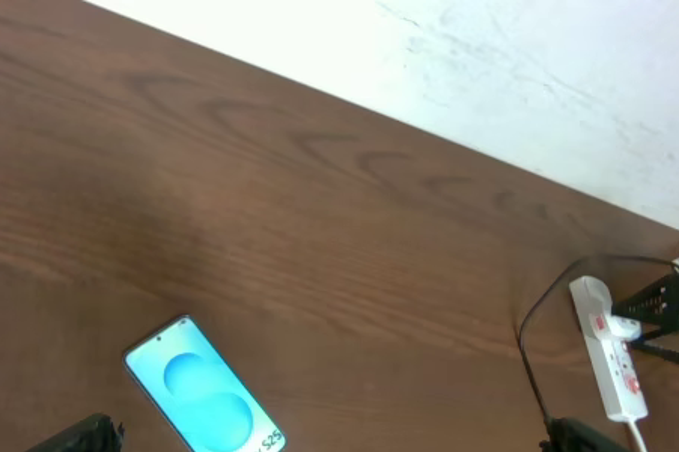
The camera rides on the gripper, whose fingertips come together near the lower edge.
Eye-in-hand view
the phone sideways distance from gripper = left 8.5 cm
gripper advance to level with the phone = 23.7 cm
